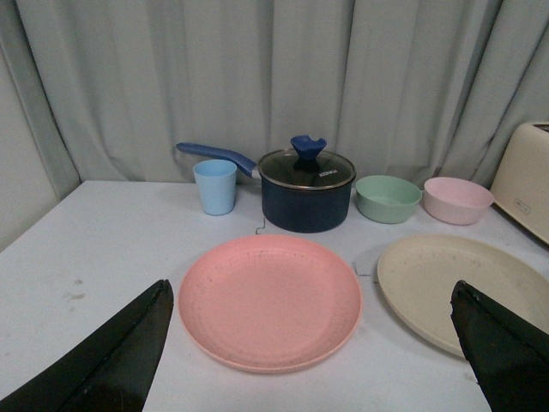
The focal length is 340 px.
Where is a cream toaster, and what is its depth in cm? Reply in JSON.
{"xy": [519, 189], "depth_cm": 60.3}
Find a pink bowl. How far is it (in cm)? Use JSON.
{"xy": [464, 196], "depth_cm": 66.6}
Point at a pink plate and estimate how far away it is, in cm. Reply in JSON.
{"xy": [271, 302], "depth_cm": 44.1}
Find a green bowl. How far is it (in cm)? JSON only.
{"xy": [380, 192], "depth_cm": 68.1}
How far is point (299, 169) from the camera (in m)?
0.574
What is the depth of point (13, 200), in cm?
56.2
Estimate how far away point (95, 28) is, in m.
0.551
